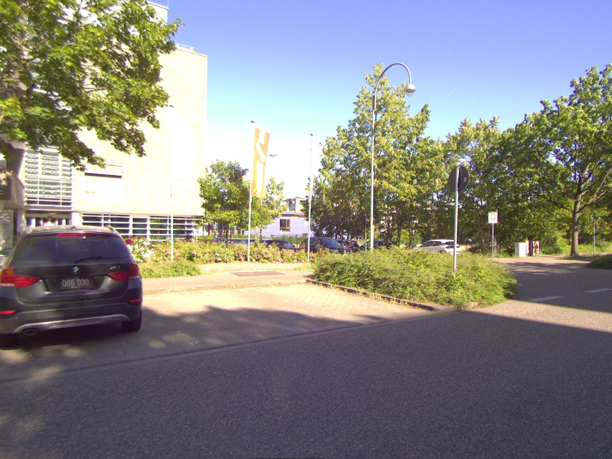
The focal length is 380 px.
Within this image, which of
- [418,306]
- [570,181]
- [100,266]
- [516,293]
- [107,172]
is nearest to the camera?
[100,266]

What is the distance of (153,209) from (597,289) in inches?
809

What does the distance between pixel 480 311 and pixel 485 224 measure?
26546 mm

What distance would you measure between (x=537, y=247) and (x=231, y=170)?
2396cm

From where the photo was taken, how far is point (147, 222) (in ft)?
72.9

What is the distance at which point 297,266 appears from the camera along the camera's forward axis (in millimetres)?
14136

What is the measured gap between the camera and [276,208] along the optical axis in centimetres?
3464

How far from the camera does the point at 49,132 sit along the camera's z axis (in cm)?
1162

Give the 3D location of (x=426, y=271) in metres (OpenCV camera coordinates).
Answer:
(2.83, 0.95, 9.01)

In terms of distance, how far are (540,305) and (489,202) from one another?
2053 centimetres

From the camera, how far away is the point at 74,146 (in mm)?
11661

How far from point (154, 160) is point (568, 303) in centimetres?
2062

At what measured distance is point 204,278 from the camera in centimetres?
1022

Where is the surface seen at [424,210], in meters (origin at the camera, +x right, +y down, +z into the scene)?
(9.79, -1.51, 31.87)

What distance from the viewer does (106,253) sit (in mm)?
4770

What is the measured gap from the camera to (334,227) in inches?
1757

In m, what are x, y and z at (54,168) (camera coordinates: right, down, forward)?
(-13.14, -3.04, 19.12)

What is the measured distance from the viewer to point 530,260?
2337cm

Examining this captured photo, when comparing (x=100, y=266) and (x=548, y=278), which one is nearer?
(x=100, y=266)

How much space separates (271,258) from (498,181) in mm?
20253

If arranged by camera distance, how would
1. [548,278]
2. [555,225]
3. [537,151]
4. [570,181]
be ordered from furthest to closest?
[555,225], [570,181], [537,151], [548,278]

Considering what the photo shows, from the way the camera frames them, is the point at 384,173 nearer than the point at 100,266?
No

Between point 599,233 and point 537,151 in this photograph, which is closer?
point 537,151
